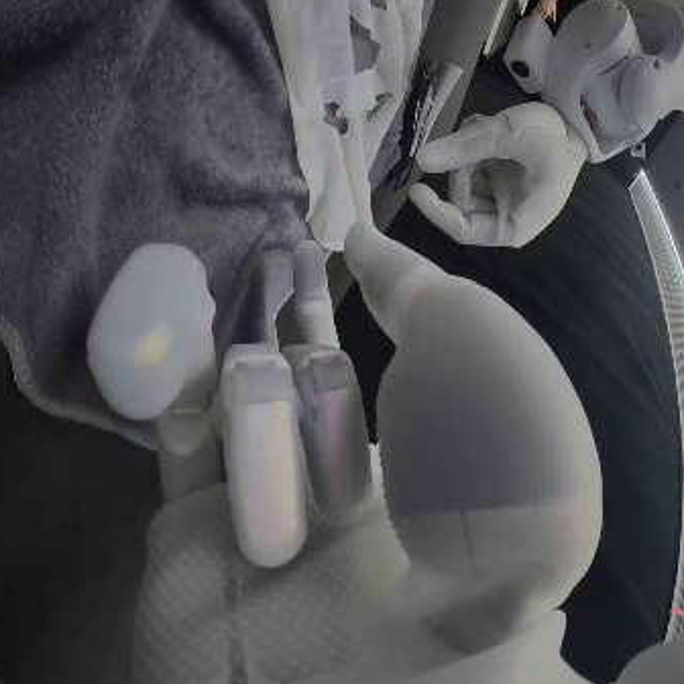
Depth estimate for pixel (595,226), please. 1028 mm
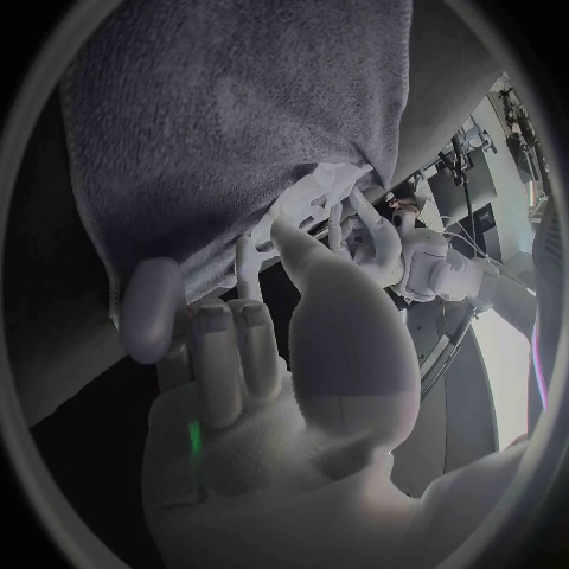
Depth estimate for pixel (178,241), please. 79 mm
